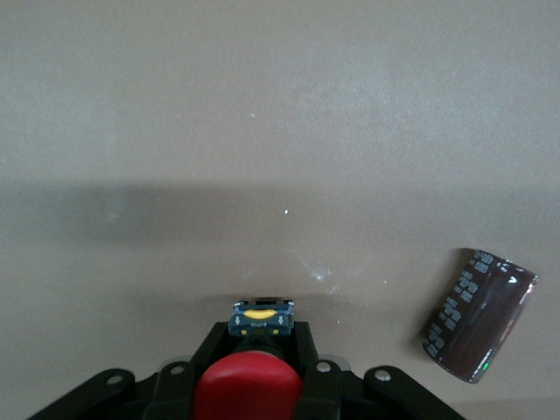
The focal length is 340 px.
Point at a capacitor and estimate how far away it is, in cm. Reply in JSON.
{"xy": [479, 315], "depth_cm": 16.2}
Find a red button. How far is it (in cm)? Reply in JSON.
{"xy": [247, 389], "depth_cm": 10.5}
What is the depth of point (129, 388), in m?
0.107
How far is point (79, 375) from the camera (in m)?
0.183
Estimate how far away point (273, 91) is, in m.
0.165
